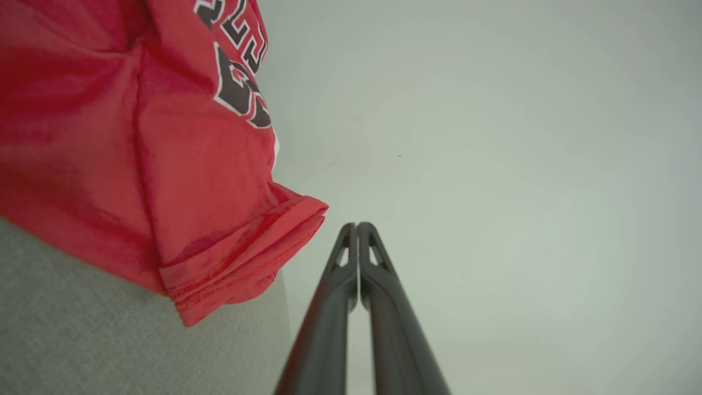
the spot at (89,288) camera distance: 11.9 centimeters
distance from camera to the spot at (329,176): 67.8 centimeters
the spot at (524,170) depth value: 63.1 centimeters
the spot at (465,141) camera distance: 61.3 centimeters
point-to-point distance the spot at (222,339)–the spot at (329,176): 47.0 centimeters
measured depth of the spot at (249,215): 19.5 centimeters
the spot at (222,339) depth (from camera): 24.5 centimeters
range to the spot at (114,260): 12.1 centimeters
